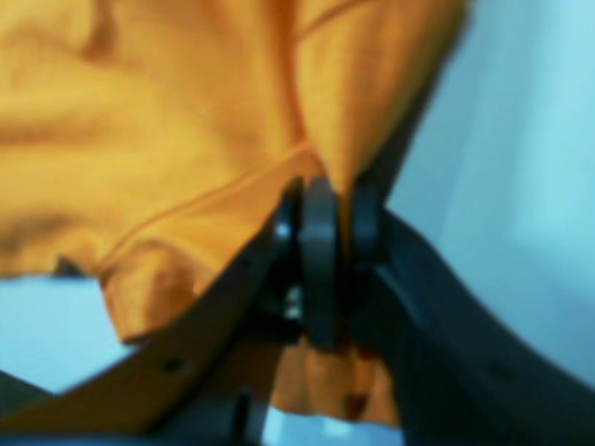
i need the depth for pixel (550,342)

About 0.102 m.

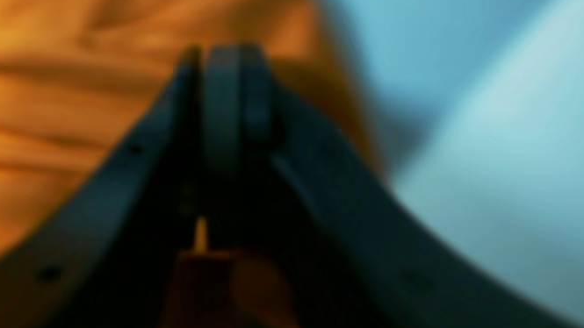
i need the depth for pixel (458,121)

About 0.128 m.

